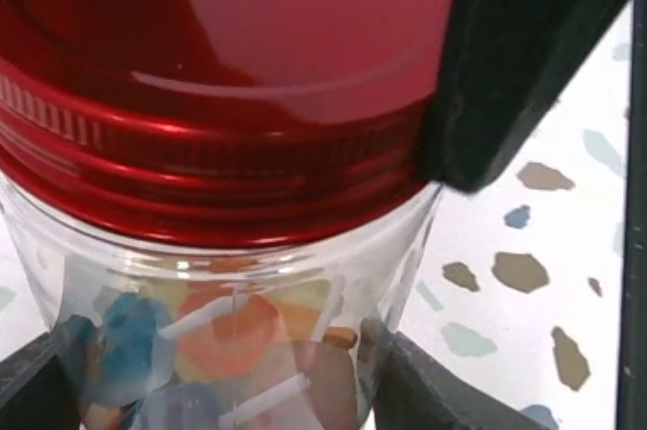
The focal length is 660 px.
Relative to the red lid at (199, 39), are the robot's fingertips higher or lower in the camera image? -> Lower.
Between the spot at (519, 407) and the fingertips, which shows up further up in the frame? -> The fingertips.
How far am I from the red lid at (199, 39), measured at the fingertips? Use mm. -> 92 millimetres.
